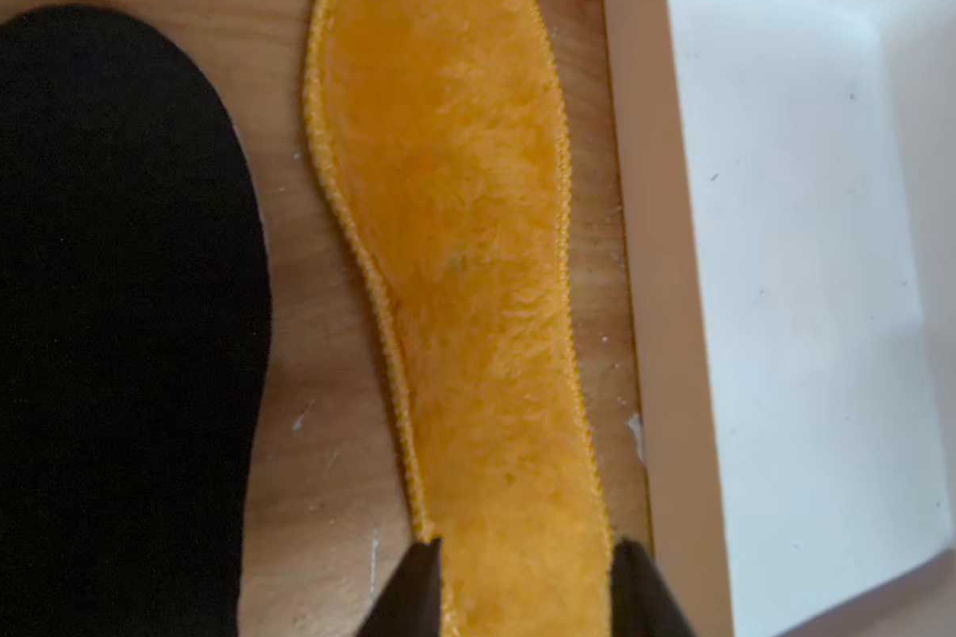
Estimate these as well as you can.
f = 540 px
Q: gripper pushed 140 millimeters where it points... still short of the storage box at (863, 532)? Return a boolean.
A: false
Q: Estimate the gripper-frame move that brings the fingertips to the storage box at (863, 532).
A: right: 144 millimeters, down: 106 millimeters, forward: 89 millimeters
